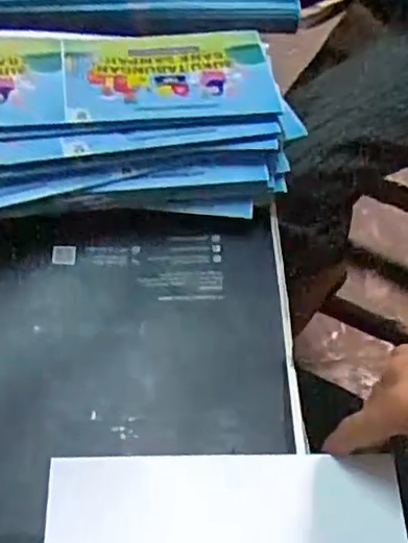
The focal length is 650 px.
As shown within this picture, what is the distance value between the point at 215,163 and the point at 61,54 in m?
0.147

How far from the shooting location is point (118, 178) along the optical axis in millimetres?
478

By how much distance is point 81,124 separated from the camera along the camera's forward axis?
47.7 centimetres

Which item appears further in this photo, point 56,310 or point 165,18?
point 165,18

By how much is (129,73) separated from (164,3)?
136mm

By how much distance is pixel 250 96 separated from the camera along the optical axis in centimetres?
49.8

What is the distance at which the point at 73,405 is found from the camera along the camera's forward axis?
40.8 centimetres

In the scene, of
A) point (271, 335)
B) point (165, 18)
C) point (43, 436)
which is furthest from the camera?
point (165, 18)

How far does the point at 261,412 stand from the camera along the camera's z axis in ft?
1.353

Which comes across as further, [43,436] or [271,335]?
[271,335]

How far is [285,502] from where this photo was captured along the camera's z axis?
38.1 cm

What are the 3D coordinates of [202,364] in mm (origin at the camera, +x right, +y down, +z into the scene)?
(-1, 64, 436)

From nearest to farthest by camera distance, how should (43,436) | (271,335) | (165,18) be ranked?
(43,436)
(271,335)
(165,18)

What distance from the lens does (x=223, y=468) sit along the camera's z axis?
38.8cm

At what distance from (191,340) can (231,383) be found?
0.138 feet

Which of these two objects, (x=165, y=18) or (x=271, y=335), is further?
(x=165, y=18)

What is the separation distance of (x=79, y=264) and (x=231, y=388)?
0.146 metres

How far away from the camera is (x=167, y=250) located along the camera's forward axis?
1.607ft

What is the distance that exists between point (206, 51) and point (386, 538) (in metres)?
0.379

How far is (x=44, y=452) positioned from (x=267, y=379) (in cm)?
15.1

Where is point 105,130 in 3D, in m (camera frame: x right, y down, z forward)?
(-0.067, -0.093, 0.477)

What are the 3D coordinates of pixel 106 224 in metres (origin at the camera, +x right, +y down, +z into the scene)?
(-0.070, -0.031, 0.488)

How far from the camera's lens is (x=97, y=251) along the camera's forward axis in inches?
19.17
